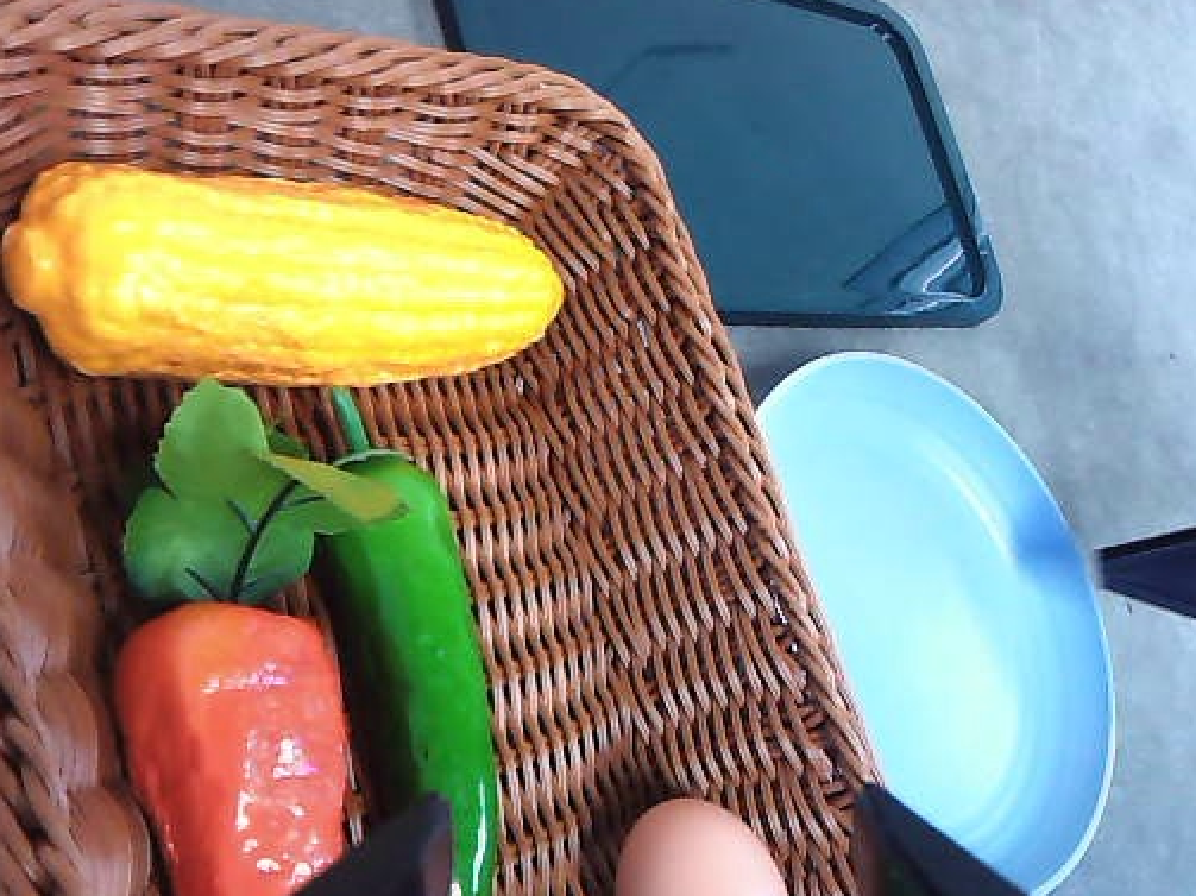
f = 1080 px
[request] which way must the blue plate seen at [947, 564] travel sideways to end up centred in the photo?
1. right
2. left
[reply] 2. left
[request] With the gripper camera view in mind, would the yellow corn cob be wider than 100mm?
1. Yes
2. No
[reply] 2. No
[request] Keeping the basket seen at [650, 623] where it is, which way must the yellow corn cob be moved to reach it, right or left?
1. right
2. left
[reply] 1. right
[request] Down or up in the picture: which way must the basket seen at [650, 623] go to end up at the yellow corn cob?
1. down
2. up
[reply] 2. up
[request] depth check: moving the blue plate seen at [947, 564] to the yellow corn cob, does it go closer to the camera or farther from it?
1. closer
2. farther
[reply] 1. closer
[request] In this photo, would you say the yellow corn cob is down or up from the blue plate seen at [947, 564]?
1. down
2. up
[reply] 2. up
